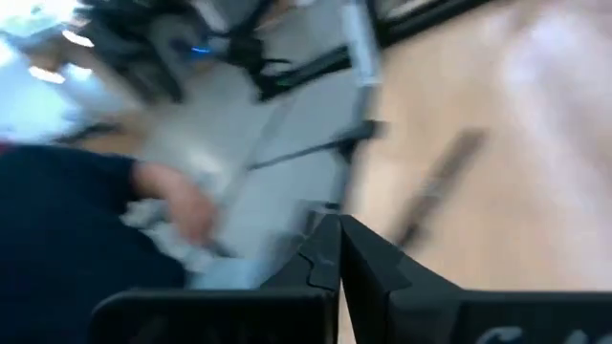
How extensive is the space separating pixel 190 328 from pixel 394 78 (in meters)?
0.414

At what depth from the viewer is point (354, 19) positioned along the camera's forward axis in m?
0.444

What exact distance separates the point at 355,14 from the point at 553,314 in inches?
18.84

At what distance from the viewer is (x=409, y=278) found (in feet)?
0.198

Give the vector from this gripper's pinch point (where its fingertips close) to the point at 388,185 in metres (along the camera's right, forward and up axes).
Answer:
(0.059, 0.155, 0.007)

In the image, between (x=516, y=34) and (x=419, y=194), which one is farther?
(x=516, y=34)

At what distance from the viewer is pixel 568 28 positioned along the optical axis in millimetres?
289

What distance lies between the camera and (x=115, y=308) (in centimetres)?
3.3

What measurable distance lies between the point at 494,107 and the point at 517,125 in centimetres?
3.5

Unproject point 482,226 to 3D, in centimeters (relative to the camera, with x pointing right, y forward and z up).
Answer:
(11.1, 19.3, -3.4)

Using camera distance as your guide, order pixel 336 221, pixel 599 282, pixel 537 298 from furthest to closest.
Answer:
pixel 599 282 > pixel 336 221 > pixel 537 298

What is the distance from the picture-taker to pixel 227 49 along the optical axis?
1.849 ft

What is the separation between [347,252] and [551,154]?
0.198 m

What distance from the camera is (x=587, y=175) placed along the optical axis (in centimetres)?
18.2

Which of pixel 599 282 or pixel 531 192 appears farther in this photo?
pixel 531 192

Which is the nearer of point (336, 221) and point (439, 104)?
point (336, 221)

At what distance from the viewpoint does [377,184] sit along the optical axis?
0.273 metres

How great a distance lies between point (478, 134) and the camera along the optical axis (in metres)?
0.253

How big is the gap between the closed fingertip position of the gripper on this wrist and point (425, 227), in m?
0.130

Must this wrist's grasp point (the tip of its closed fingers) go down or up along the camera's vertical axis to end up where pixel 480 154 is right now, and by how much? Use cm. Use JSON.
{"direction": "up", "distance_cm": 3.3}

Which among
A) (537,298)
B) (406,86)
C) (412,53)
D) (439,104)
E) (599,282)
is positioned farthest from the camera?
(412,53)

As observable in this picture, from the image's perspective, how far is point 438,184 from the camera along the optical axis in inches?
9.30

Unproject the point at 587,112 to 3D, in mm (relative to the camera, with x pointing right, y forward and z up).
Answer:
(196, 213, 42)

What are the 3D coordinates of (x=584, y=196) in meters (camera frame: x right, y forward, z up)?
(0.159, 0.175, -0.014)

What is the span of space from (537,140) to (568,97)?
0.163 feet

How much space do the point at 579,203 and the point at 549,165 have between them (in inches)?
1.36

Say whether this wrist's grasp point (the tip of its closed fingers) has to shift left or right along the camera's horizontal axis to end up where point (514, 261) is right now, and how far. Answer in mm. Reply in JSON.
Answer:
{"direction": "right", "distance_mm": 105}
